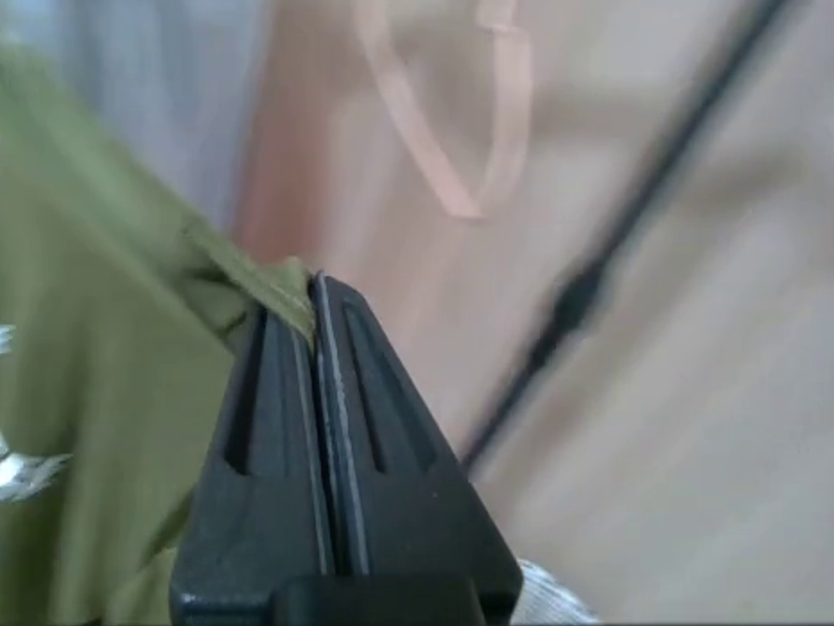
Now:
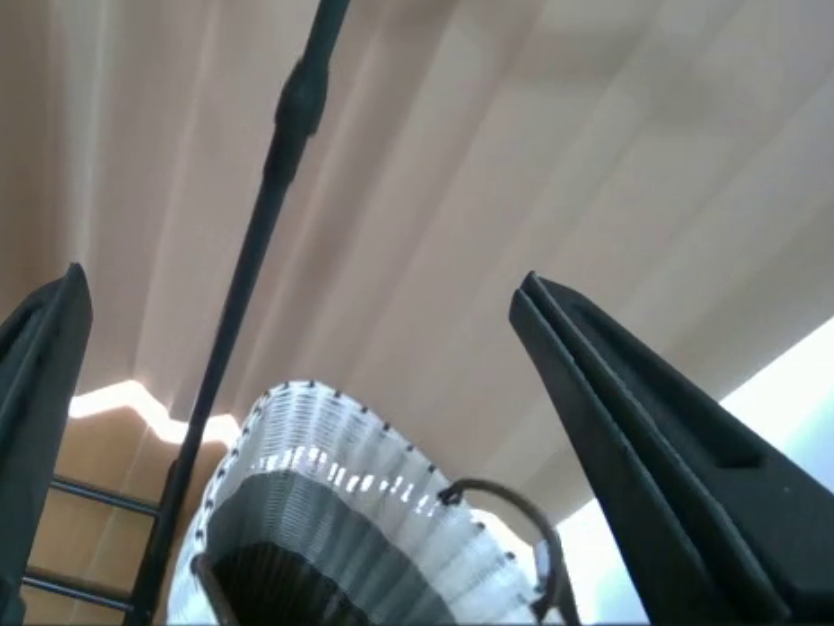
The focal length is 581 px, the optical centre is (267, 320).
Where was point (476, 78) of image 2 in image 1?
[763, 275]
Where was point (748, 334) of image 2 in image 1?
out of view
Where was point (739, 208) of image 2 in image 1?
out of view
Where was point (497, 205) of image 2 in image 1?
[776, 409]
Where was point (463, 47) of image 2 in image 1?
[751, 243]
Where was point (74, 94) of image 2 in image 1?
[332, 240]
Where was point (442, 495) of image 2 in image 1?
out of view
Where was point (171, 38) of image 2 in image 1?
[431, 205]
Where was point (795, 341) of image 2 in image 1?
out of view
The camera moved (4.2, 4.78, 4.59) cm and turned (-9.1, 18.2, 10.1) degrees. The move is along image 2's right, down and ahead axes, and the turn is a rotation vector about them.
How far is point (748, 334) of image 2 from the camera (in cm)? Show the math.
In image 1: out of view, so can't triangulate
Depth ≈ 76.5 cm
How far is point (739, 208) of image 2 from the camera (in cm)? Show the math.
In image 1: out of view, so can't triangulate
Depth ≈ 67.6 cm
